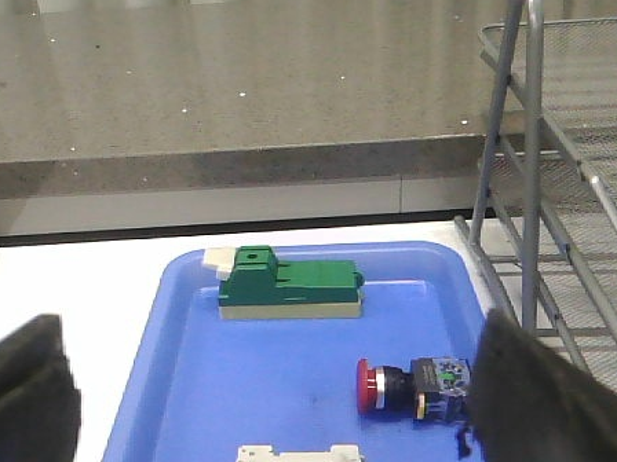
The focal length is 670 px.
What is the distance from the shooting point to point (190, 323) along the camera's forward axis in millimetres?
566

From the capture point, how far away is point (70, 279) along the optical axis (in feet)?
2.072

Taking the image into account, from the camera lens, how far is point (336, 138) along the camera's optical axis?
0.656 m

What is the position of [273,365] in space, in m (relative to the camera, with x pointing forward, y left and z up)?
(0.520, 0.027, -0.103)

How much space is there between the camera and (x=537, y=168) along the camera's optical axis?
1.413 ft

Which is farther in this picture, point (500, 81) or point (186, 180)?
point (186, 180)

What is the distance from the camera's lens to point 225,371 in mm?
516

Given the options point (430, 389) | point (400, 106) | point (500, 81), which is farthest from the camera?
point (400, 106)

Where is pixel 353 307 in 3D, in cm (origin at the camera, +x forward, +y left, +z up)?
(56.0, -3.7, -6.3)

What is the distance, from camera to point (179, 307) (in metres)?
0.566

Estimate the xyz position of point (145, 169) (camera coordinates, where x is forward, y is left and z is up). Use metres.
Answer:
(0.653, 0.160, 0.060)

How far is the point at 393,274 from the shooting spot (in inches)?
23.62

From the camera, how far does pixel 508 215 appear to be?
551 mm

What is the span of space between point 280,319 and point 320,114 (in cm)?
24.7

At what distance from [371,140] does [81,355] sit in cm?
32.4

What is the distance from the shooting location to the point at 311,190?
2.213 ft

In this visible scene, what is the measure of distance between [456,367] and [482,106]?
0.332 metres

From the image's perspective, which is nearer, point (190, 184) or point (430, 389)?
point (430, 389)

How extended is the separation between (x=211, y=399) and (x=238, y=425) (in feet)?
0.109

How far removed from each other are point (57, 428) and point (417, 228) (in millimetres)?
598

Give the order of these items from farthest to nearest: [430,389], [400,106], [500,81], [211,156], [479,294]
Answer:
[400,106], [211,156], [479,294], [500,81], [430,389]

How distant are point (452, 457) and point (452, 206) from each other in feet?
1.010

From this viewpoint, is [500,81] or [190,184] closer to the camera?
[500,81]
